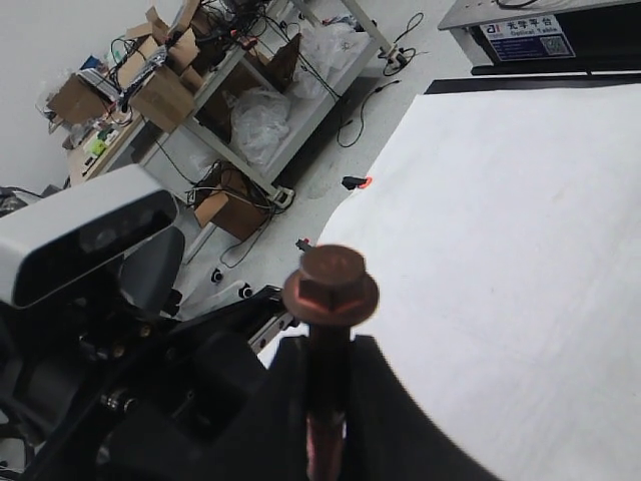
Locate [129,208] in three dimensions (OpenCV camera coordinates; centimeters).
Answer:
(-6.7, -0.3, 16.5)

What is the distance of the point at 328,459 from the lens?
4.70 inches

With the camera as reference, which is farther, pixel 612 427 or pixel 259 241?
pixel 259 241

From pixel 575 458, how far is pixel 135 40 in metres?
2.477

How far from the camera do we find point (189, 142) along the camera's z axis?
8.190ft

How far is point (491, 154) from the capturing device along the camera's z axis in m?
0.566

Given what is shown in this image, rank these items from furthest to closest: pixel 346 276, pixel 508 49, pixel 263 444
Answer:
pixel 508 49 → pixel 346 276 → pixel 263 444

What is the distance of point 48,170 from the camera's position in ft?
10.385

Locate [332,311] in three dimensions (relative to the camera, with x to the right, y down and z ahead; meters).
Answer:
(0.000, 0.018, 0.094)

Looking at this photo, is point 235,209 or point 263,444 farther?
point 235,209

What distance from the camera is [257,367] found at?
15.5cm

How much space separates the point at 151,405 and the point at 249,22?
6.595 ft

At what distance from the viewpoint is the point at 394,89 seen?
2.173 meters

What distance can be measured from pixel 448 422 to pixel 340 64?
1942mm

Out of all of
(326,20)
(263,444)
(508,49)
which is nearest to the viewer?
(263,444)

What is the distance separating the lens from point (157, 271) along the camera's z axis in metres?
1.865

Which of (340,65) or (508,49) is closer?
(508,49)

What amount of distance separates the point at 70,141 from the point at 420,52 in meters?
2.093

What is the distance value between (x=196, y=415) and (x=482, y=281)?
0.373 meters

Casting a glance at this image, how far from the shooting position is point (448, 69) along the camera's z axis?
1.961 meters

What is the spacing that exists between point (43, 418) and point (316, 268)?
12.8cm

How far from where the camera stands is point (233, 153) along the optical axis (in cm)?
222.6

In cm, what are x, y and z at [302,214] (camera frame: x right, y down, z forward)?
(-11.7, -1.9, 216.0)
